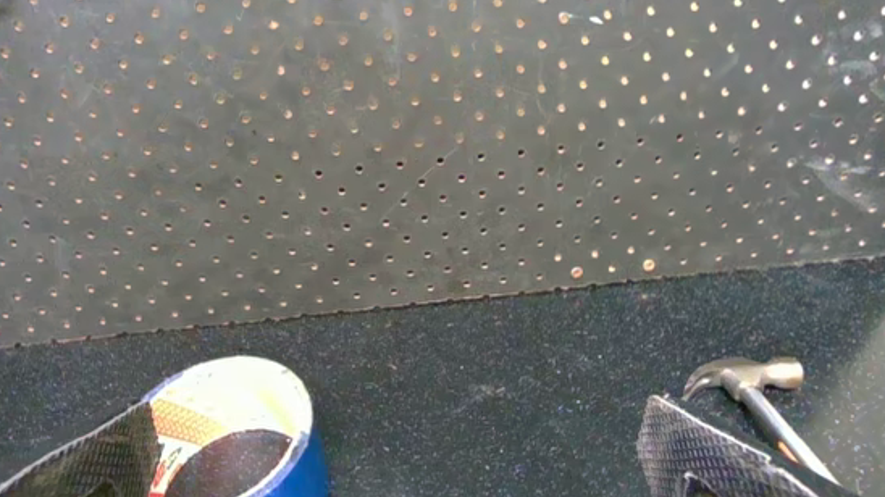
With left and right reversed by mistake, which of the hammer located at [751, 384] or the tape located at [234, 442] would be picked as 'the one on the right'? The tape.
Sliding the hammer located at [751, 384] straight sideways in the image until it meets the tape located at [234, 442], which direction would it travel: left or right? Left.
